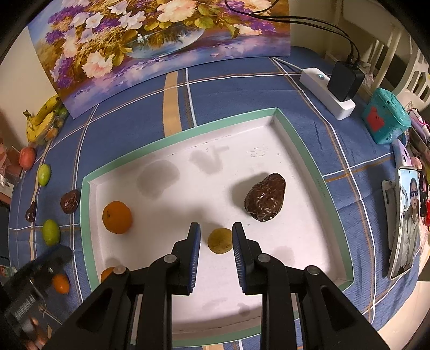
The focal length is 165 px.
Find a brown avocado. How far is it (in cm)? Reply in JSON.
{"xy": [266, 197], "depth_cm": 14.3}
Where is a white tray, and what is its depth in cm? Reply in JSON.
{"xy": [284, 121], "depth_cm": 17.7}
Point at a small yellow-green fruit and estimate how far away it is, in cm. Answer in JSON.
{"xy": [219, 240], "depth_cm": 14.4}
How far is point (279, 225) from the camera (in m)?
0.161
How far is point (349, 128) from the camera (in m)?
0.193
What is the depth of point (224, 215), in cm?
17.2
